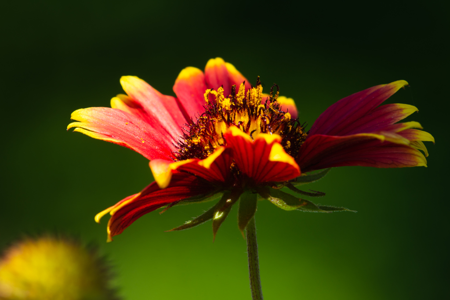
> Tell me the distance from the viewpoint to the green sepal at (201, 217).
The camera is separated from the green sepal at (201, 217) by 10.7 centimeters.
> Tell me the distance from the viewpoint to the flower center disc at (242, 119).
The camera is separated from the flower center disc at (242, 119) by 11.9 centimeters.
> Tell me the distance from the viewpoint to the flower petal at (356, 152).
The camera is separated from the flower petal at (356, 152) by 10.9 centimeters.
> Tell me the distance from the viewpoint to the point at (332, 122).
The camera is separated from the point at (332, 122) by 12.3 centimeters.
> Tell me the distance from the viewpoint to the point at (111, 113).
The camera is separated from the point at (111, 113) by 11.8 centimeters.
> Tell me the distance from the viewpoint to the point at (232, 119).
The camera is separated from the point at (232, 119) by 11.9 centimeters.
